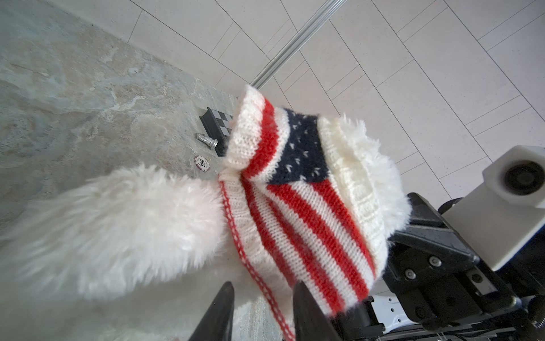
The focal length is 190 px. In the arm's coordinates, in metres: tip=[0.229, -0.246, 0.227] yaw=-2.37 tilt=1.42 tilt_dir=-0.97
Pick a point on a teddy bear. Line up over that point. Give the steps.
Teddy bear: at (279, 222)
Where the gripper would land: below the image
Gap right in the image ≈ -0.004 m
Gap up in the image ≈ 0.029 m
Image right, in the arm's axes = (cos(yaw), sin(yaw)) = (cos(-2.37), sin(-2.37)) = (-0.717, -0.697)
Image up, in the arm's axes = (-sin(yaw), cos(yaw)) = (0.697, -0.717)
Move = gap right * image right + gap up * image up = -0.004 * (-0.717, -0.697) + 0.029 * (0.697, -0.717) = (0.023, -0.018) m
New position = tip + move = (0.229, -0.246) + (0.023, -0.018) = (0.252, -0.264) m
Distance to move = sqrt(0.023^2 + (-0.018)^2) = 0.029 m
Already lined up (within 0.02 m)? 0.029 >= 0.02, so no
